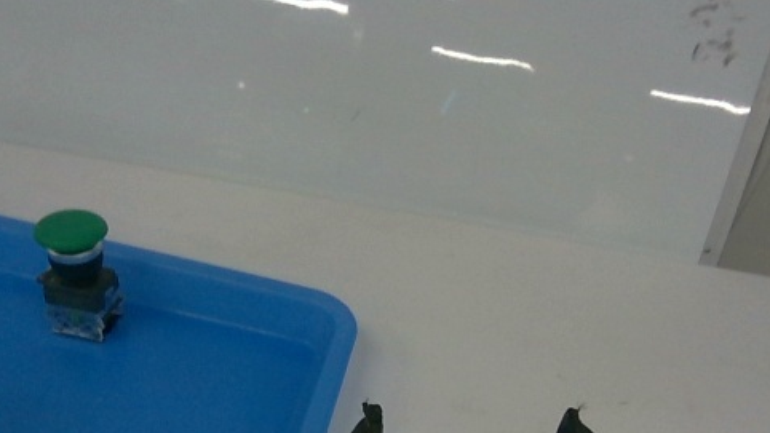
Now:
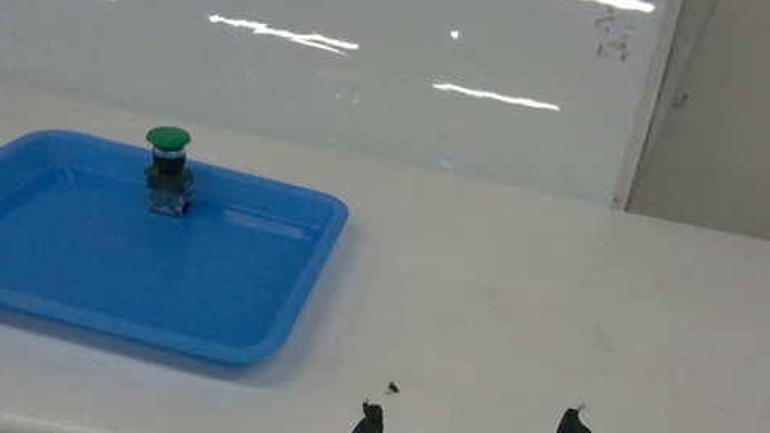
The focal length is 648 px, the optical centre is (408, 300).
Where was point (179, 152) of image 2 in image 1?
[91, 252]
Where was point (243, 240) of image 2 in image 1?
[198, 376]
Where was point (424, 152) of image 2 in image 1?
[451, 193]
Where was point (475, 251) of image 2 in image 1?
[538, 361]
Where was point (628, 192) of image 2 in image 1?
[724, 240]
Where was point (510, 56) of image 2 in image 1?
[570, 62]
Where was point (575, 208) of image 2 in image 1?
[658, 268]
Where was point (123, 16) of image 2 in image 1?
[31, 15]
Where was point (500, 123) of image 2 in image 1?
[555, 153]
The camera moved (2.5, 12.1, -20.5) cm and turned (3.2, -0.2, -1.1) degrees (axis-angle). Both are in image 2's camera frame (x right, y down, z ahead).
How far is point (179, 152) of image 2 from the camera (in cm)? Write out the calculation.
In image 1: (91, 252)
Lens distortion: small
With the camera's turn undone = (91, 252) rotated by (-3.2, 0.2, 1.1) degrees = (95, 282)
Disparity in y = 282 - 152 = 130 px
Pixels from centre = 282 - 300 = -18 px
Depth = (focal length × move down - pixels from centre × move ahead) / disparity = (648 × 12.1 - (-18) × (-20.5)) / 130 = (7840.8 - 369) / 130 = 7471.8 / 130 = 57.5 cm
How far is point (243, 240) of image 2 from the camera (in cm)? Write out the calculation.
In image 1: (198, 376)
Lens distortion: small
With the camera's turn undone = (198, 376) rotated by (-3.2, 0.2, 1.1) degrees = (197, 409)
Disparity in y = 409 - 240 = 169 px
Pixels from centre = 409 - 300 = 109 px
Depth = (focal length × move down - pixels from centre × move ahead) / disparity = (648 × 12.1 - 109 × (-20.5)) / 169 = (7840.8 - (-2234.5)) / 169 = 10075.3 / 169 = 59.6 cm
